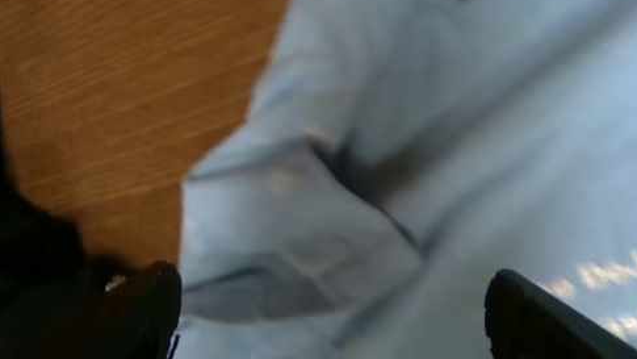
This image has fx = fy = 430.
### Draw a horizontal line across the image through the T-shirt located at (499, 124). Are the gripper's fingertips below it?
Yes.

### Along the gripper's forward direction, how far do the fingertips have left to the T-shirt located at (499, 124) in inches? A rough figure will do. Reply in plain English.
About 3 in, forward only.

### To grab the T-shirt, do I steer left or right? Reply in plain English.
Right, as far as I can tell.

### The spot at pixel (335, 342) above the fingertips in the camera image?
No.

